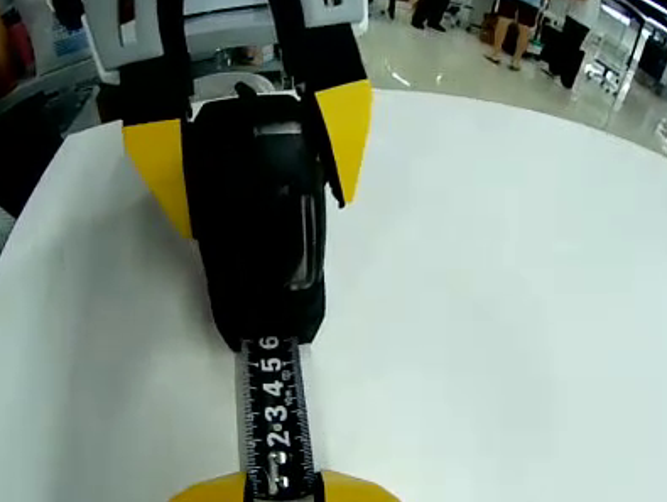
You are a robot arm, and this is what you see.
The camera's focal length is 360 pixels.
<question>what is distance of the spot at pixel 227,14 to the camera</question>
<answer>28.6 inches</answer>
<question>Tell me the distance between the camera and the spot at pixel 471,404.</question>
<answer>5.5 inches</answer>
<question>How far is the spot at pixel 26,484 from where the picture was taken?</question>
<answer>3.5 inches</answer>
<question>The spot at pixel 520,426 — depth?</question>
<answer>5.3 inches</answer>
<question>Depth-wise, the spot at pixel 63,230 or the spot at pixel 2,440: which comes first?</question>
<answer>the spot at pixel 2,440</answer>
